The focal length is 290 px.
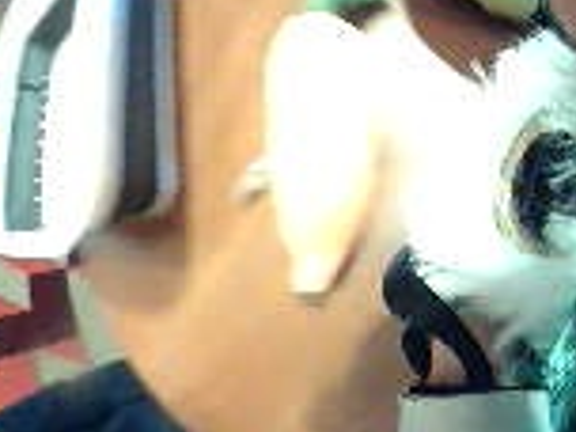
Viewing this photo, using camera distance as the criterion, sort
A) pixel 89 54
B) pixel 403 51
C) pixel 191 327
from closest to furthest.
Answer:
1. pixel 89 54
2. pixel 403 51
3. pixel 191 327

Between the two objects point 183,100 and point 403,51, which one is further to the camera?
point 183,100

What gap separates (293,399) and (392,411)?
0.229ft

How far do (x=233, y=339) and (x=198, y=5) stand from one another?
0.324 m

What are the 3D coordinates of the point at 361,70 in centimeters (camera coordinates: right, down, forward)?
(4.5, -7.9, 15.8)

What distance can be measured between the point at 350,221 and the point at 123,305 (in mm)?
257

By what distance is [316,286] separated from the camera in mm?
160

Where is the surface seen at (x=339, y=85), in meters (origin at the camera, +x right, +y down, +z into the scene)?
(0.030, -0.067, 0.152)

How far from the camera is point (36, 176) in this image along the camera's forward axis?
0.996ft

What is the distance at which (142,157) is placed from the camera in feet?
0.672

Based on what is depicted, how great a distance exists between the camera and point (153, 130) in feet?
0.724

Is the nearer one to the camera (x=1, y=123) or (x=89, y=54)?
(x=89, y=54)

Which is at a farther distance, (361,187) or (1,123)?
(1,123)

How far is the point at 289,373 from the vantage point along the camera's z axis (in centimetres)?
20.4

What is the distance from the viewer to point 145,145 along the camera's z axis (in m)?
0.210

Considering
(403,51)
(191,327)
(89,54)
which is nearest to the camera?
(89,54)

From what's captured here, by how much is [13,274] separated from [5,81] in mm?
1533

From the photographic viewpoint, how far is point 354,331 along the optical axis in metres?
0.191

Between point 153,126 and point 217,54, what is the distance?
0.301ft

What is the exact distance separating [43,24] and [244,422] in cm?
53.1

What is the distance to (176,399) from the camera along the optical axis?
24.2 cm

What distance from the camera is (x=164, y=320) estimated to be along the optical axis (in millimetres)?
253

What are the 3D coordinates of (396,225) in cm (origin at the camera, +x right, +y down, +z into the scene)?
(6.7, 0.6, 18.6)
